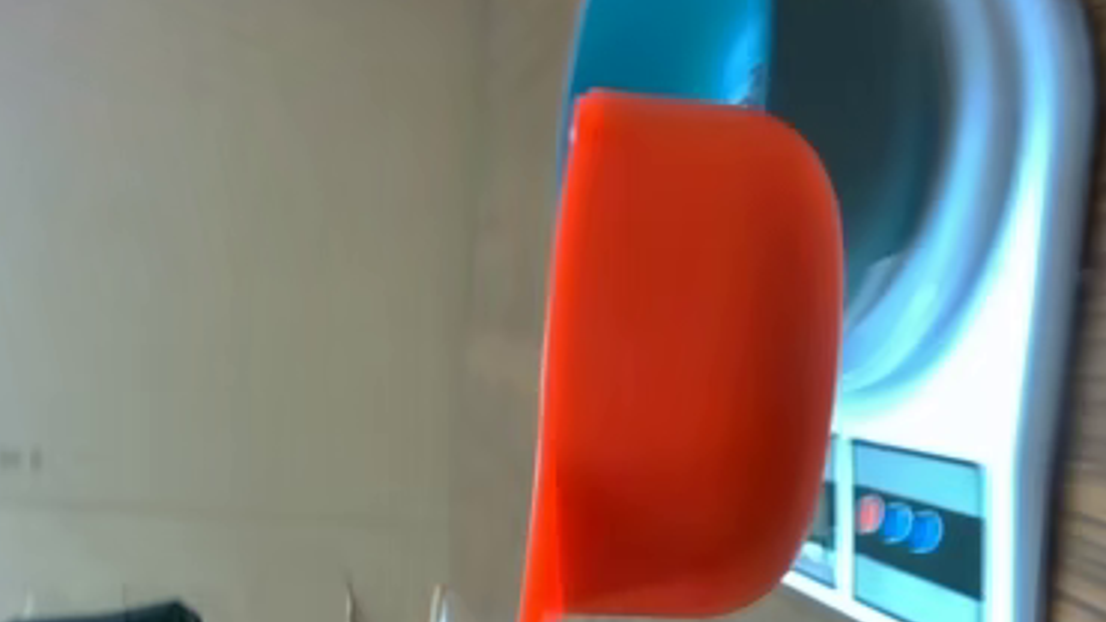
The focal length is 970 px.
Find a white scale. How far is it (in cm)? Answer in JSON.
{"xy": [925, 554], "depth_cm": 29.0}
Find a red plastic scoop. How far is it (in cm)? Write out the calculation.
Pixel: (691, 342)
Opposite edges: (533, 512), (798, 538)
Span in the image = √((798 − 533)² + (538 − 512)²) = 266 px
Physical span ≈ 2.7 cm
Depth = focal length × physical span / span in the image = 970 × 2.7 / 266 = 9.8 cm
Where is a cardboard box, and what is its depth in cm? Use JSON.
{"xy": [127, 112], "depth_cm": 96.8}
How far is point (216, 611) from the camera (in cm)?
110.2
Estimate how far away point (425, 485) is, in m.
1.12
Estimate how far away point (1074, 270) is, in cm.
25.2
